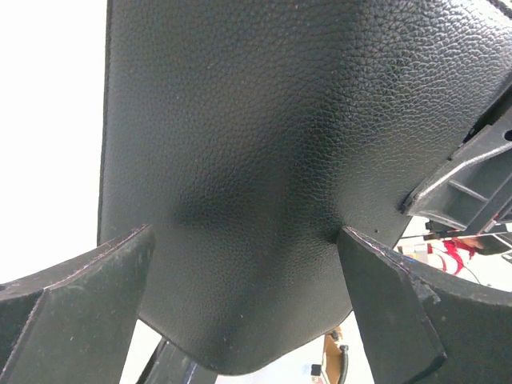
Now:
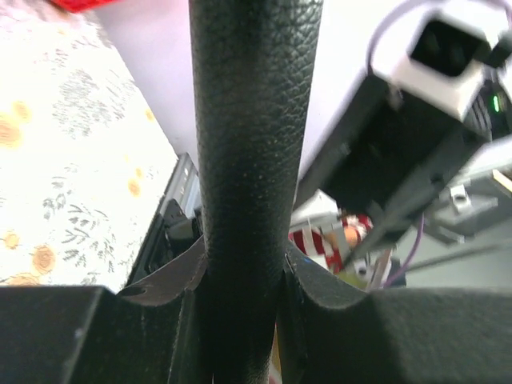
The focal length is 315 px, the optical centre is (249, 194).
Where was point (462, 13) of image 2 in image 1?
out of view
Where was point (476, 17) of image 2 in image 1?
out of view
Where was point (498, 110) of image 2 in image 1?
out of view
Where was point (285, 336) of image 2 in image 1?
on the gripper
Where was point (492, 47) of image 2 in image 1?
out of view
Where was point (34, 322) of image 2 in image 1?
on the gripper
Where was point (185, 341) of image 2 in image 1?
on the gripper
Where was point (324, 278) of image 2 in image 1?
on the gripper
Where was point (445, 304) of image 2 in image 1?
on the gripper
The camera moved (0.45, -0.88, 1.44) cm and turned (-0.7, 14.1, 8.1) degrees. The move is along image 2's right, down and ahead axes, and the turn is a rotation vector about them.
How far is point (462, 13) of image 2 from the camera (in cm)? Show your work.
In image 1: out of view, so can't triangulate
Estimated depth ≈ 18.6 cm
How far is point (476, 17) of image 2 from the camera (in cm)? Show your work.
In image 1: out of view, so can't triangulate
Estimated depth ≈ 18.4 cm
